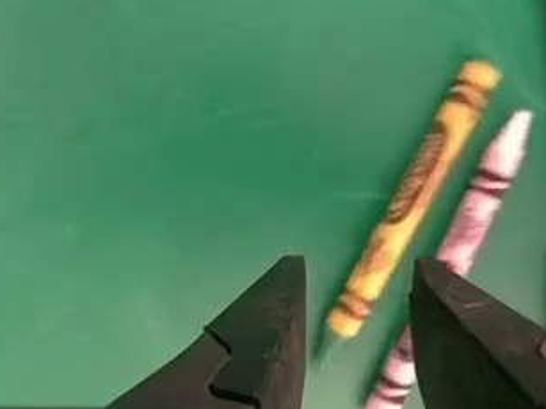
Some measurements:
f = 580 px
Distance, point (x=18, y=118) to point (x=249, y=317)? Use meters. Roughly is fine. Leave out the unit. Answer: 0.09
Which is at a greater distance from the camera, point (x=96, y=148) or point (x=208, y=388)? Answer: point (x=96, y=148)
Estimate depth: point (x=249, y=317). Use meters. Roughly is fine. Leave out the unit. Answer: 0.08
Tell me how far into the scene point (x=18, y=118) sits, measured from the camera. Use meters. Roughly is fine. Leave out the unit. Answer: 0.14
Estimate the true distance between point (x=369, y=368) and point (x=96, y=148). Use meters. Roughly is fine. Leave out the unit. Answer: 0.09
the depth at point (x=31, y=185)? Use meters. Roughly is fine. Leave out the unit. Answer: 0.15
What's the camera's distance to point (x=427, y=73)? Use meters. Roughly is fine. Leave out the unit. Answer: 0.15
